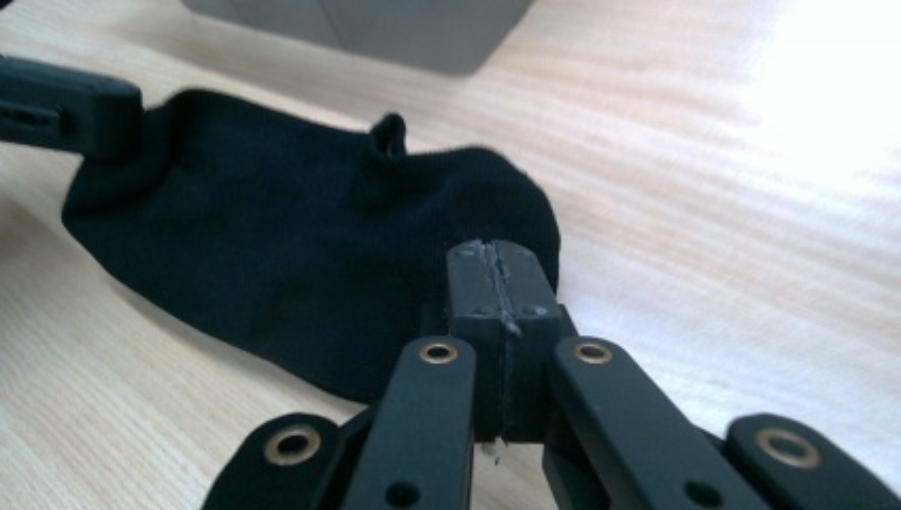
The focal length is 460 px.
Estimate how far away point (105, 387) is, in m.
0.160
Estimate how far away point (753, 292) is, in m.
0.130
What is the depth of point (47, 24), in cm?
32.5
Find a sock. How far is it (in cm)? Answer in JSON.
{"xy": [287, 256], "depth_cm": 16.8}
